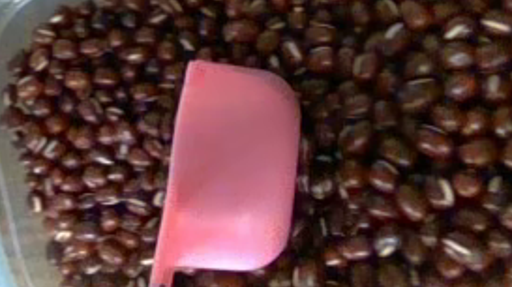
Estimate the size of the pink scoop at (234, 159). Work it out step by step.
Actual size ≈ 3.9 cm
Endpoints: (217, 269), (249, 69)
Size in the image = √((249 - 217)² + (269 - 69)²) = 203 px
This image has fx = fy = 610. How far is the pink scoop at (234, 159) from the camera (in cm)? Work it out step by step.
Depth = focal length · actual size / size in the image = 610 · 3.9 / 203 = 11.7 cm
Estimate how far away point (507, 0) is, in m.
0.120
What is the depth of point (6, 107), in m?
0.182
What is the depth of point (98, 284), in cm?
17.5
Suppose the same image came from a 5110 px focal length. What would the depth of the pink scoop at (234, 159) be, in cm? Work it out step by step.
Depth = focal length · actual size / size in the image = 5110 · 3.9 / 203 = 98.2 cm
